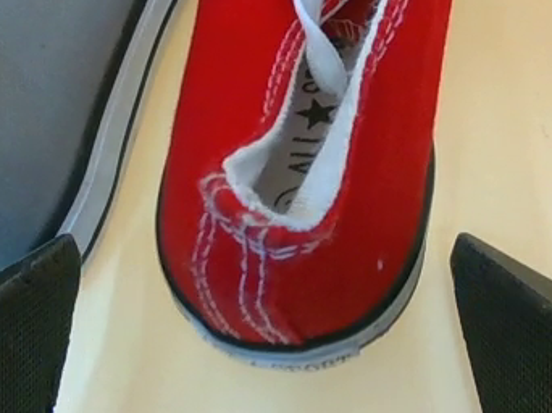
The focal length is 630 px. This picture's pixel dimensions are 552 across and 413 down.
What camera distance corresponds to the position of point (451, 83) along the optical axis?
0.17m

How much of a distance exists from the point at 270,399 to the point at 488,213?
68 millimetres

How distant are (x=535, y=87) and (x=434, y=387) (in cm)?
8.4

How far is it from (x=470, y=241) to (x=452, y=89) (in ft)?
0.16

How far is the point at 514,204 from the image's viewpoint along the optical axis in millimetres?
154

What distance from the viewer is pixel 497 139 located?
16.2cm

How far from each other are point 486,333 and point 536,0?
0.11m

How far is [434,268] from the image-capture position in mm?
152

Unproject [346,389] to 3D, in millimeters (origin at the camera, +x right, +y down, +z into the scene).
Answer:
(15, 40, 142)

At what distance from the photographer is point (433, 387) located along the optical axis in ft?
0.46

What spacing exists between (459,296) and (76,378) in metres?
0.09

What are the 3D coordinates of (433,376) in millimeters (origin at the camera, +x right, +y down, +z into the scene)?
(34, 37, 140)

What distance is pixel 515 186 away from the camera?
156 millimetres

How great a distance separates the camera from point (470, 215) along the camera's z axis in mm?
155

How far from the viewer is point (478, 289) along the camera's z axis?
5.22 inches

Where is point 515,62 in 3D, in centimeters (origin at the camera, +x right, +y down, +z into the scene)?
(6.6, -4.0, 17.2)

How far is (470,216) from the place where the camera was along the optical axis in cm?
15.5
